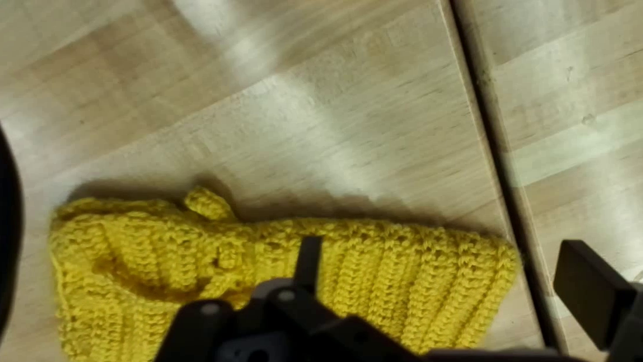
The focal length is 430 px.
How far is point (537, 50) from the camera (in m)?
0.223
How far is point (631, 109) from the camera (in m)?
0.245
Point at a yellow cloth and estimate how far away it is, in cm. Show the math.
Pixel: (375, 282)
Edge pixels: (55, 290), (515, 253)
Size in pixels = sqrt((515 - 55)^2 + (290 - 253)^2) = 461 px
Physical size ≈ 27.8 cm
Depth = focal length * physical size / size in pixels = 430 * 27.8 / 461 = 25.9 cm
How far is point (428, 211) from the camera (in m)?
0.268
